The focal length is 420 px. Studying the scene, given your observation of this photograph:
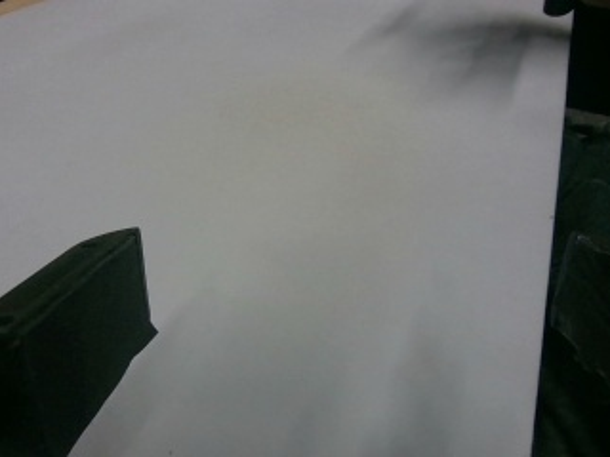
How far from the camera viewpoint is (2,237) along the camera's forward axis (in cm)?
20.5

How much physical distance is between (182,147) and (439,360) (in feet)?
0.624

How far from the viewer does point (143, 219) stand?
0.214 metres

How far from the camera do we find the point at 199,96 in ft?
0.982

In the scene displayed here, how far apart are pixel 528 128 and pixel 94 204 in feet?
0.894

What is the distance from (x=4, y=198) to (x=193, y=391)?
0.522 ft

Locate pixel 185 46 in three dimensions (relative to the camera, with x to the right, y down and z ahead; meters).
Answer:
(-0.103, -0.157, 0.357)

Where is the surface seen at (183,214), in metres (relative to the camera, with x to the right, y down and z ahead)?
(-0.063, -0.007, 0.217)

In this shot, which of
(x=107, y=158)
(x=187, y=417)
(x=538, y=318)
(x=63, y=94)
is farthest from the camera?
(x=63, y=94)

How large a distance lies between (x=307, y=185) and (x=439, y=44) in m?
0.220

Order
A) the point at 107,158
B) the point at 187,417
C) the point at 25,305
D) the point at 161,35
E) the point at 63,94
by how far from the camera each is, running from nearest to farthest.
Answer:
the point at 25,305
the point at 187,417
the point at 107,158
the point at 63,94
the point at 161,35

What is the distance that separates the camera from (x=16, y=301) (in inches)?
2.49

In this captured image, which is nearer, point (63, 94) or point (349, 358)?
point (349, 358)

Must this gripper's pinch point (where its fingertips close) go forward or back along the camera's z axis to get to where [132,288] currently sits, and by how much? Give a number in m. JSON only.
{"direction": "back", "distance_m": 0.031}

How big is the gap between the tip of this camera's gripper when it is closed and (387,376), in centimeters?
7.0

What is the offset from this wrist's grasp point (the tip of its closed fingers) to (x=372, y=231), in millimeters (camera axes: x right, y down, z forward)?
(23, -6, 97)

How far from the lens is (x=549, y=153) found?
0.833 feet

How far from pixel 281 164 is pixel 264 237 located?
0.058 metres

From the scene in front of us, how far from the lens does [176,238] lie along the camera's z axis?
0.674ft

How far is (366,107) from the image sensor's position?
0.953ft

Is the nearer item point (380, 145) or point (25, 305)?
point (25, 305)

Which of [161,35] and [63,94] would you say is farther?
[161,35]

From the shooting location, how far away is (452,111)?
0.288 m

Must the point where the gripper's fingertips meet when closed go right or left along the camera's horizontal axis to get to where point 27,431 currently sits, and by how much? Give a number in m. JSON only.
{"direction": "left", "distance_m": 0.051}

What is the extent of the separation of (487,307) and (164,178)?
0.594ft

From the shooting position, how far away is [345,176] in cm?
23.9

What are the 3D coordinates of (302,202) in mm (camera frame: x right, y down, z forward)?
(-2, -14, 223)
